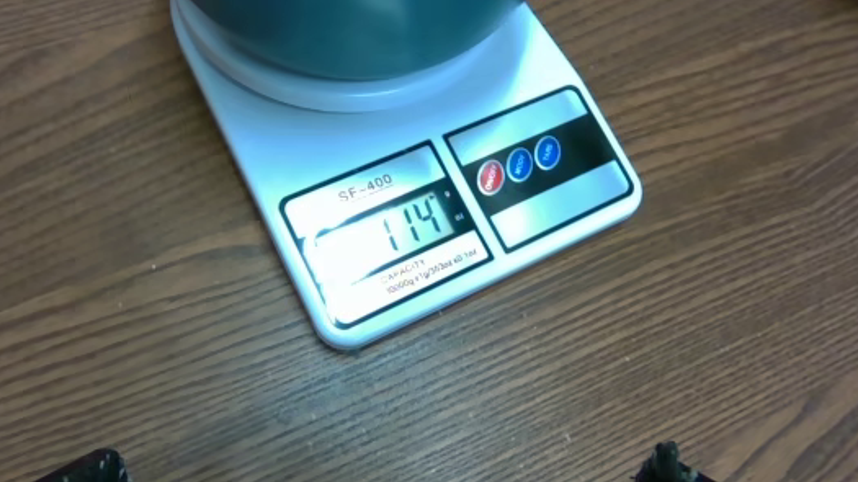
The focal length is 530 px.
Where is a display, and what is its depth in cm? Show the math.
Pixel: (365, 244)
Endpoints: (314, 267), (441, 207)
Size in pixels = √((441 − 314)² + (267 − 207)²) = 140 px
Actual size ≈ 5.5 cm
Depth = focal length × actual size / size in pixels = 530 × 5.5 / 140 = 20.8 cm
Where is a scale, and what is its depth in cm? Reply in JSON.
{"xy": [433, 175], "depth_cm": 21.2}
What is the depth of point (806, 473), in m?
0.21
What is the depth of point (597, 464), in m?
0.20
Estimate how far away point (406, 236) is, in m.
0.20
